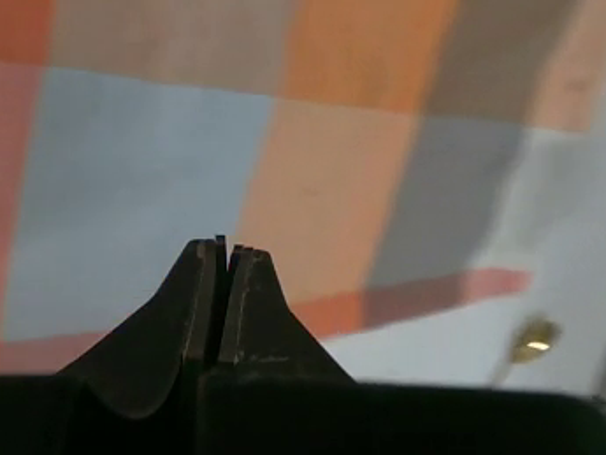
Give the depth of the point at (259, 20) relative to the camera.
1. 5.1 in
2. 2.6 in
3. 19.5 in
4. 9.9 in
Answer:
4
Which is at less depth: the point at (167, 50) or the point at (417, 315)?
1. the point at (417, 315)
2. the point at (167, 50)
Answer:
2
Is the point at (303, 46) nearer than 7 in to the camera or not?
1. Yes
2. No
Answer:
2
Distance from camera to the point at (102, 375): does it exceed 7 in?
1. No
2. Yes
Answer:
1
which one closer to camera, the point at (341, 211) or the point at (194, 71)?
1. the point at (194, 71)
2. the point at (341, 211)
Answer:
1
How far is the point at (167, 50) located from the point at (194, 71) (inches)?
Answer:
0.6 in
